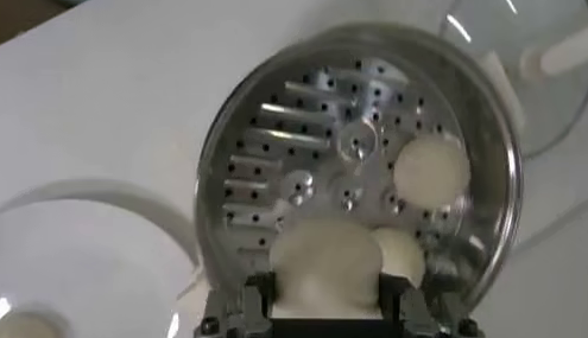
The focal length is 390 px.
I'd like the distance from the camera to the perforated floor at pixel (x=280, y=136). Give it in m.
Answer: about 0.373 metres
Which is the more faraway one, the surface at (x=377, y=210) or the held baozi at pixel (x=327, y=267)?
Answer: the surface at (x=377, y=210)
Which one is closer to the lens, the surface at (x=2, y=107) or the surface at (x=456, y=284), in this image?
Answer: the surface at (x=456, y=284)
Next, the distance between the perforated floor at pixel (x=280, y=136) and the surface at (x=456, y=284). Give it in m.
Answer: about 0.227 metres
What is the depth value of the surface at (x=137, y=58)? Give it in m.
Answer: about 0.473 metres
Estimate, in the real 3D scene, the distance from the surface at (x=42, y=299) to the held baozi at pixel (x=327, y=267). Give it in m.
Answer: about 0.432 metres
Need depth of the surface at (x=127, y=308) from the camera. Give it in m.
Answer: about 0.500 metres
